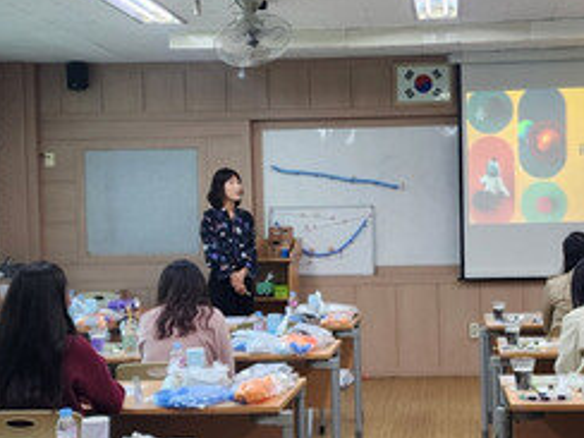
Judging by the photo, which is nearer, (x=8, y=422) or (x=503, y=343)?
(x=8, y=422)

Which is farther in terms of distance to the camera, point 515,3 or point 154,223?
point 154,223

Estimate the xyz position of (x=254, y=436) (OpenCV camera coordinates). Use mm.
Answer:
(-143, 874, 3535)

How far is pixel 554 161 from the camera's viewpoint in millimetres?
7451

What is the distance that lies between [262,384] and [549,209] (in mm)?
4680

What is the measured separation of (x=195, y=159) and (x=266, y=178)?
680mm

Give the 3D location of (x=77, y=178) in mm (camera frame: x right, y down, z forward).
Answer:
(-1941, -364, 8386)

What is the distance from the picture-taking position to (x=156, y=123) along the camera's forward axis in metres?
8.25

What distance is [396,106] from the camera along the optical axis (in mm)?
7834

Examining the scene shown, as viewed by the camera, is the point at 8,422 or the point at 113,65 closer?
the point at 8,422

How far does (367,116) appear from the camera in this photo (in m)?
7.93

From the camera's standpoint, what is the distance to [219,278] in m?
6.34

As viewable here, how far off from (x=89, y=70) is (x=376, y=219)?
2938mm

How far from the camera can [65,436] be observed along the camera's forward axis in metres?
2.69

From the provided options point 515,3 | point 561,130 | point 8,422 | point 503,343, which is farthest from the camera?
point 561,130

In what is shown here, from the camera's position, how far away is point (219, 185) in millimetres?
6219

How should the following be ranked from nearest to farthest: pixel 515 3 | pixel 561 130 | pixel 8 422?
pixel 8 422 < pixel 515 3 < pixel 561 130

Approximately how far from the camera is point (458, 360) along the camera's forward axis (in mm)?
7724

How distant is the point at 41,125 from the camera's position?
8.41 m

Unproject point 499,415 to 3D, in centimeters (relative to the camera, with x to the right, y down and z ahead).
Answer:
(84, 79, 346)

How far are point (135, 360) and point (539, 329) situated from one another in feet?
8.39

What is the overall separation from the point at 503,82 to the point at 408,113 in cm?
89

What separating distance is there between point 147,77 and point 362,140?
2.04 m
